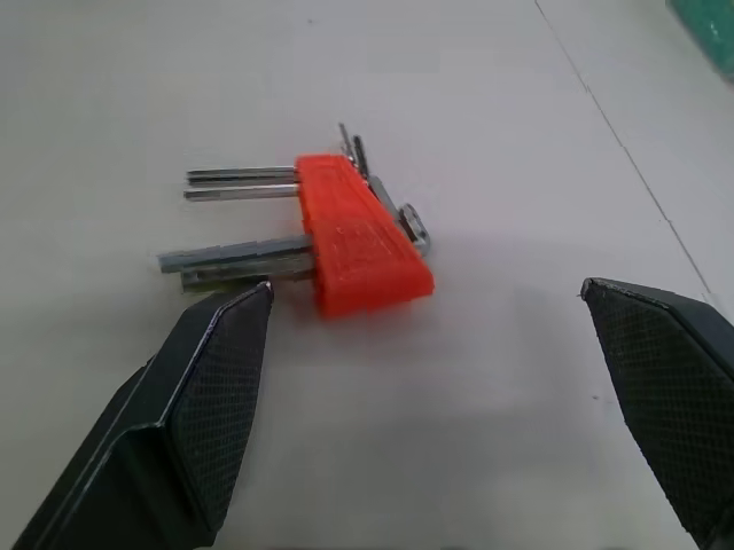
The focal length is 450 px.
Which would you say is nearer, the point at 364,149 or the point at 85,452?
the point at 85,452

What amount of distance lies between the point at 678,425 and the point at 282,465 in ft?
0.230

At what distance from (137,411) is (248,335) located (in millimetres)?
28

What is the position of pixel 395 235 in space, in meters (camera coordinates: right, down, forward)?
(0.008, -0.009, 0.109)

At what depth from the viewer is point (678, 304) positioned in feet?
0.244

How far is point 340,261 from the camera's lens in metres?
0.102

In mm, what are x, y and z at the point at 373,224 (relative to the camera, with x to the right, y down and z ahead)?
(3, -12, 110)

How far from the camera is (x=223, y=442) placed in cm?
7.1

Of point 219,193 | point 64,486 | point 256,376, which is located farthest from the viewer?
point 219,193

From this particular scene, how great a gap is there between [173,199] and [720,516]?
0.128m

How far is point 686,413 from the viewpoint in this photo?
0.225 ft

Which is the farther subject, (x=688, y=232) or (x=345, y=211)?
(x=688, y=232)

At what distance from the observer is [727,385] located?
61 mm

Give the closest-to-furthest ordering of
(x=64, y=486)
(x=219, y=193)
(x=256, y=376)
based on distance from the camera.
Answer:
(x=64, y=486) → (x=256, y=376) → (x=219, y=193)

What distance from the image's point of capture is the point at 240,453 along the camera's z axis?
78mm

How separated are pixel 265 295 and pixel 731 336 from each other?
80 millimetres

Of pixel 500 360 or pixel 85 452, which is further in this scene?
pixel 500 360

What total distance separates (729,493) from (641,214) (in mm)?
120

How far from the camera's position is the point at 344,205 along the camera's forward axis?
11.2cm

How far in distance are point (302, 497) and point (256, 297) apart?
4.0cm

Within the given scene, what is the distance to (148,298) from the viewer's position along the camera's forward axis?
0.107 m

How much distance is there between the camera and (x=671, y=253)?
150 mm

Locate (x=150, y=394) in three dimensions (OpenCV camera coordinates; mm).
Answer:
(-28, 16, 60)
